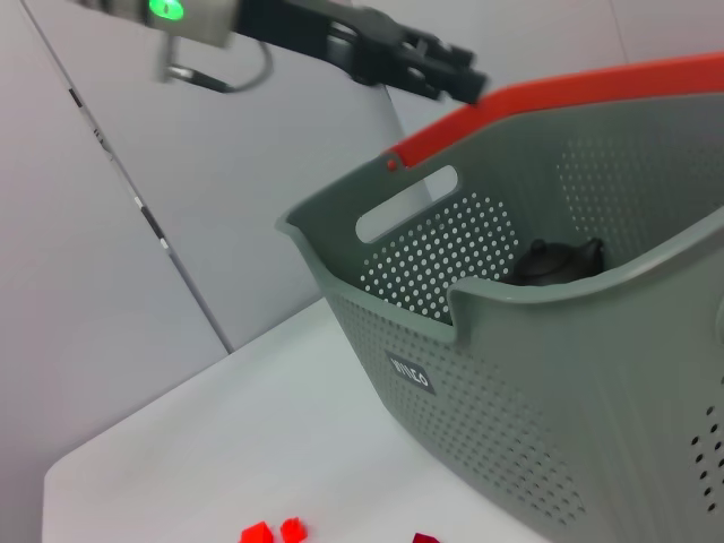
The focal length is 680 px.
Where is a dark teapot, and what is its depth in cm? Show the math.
Location: (549, 263)
Edges: (516, 262), (603, 262)
Apparent span = 603 - 516 = 87 px
Actual span ≈ 7.5 cm
Distance = focal length * actual span / apparent span = 680 * 7.5 / 87 = 58.6 cm
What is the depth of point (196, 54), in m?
0.76
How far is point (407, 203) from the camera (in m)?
0.93
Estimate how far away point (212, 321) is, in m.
0.84
